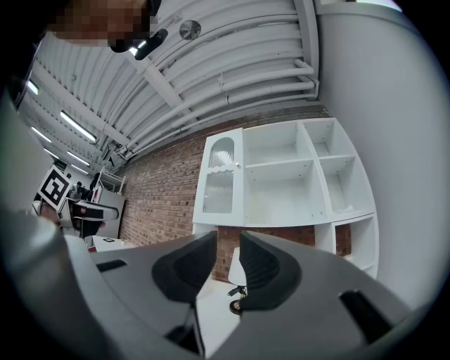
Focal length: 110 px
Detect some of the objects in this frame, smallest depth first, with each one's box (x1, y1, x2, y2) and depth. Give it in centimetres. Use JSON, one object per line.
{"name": "white wall cabinet", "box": [193, 118, 378, 277], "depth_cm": 60.2}
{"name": "white ceiling pipe", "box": [132, 94, 314, 156], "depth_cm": 148.2}

